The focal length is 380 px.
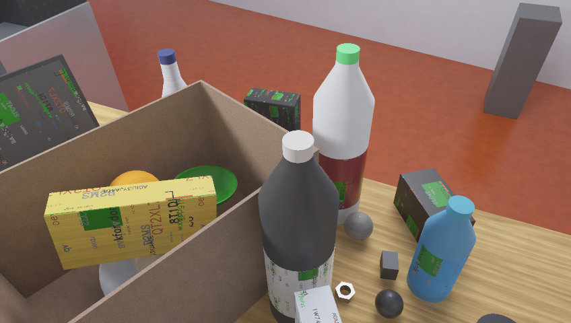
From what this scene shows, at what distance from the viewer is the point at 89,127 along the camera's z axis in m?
0.832

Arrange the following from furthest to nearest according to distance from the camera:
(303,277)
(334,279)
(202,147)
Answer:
1. (202,147)
2. (334,279)
3. (303,277)

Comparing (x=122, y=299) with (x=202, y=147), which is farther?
(x=202, y=147)

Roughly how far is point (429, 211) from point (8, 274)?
0.627 metres

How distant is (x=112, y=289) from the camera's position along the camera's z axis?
0.546 meters

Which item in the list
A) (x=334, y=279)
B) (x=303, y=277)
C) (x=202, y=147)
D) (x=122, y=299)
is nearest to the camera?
(x=122, y=299)

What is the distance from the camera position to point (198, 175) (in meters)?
0.628

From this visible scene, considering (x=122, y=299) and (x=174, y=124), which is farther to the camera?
(x=174, y=124)

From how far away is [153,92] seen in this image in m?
2.668

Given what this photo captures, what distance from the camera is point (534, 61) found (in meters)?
2.071

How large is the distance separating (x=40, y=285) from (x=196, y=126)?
346mm

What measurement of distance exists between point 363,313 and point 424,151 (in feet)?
5.672

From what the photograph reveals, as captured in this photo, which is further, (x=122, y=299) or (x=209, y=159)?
(x=209, y=159)

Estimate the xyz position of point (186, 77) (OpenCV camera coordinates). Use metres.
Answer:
(-0.730, -0.621, 2.809)

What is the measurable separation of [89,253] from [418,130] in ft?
6.850

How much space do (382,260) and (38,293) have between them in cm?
53.4

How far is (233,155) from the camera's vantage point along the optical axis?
2.207ft

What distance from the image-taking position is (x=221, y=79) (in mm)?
2773

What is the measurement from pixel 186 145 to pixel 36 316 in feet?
1.113

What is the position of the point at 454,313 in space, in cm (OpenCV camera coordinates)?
(24.4, 21.9, 54.7)

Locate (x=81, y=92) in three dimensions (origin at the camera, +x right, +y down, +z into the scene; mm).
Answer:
(-432, -146, 802)

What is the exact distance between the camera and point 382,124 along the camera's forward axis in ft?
7.590

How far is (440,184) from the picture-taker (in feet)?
2.080
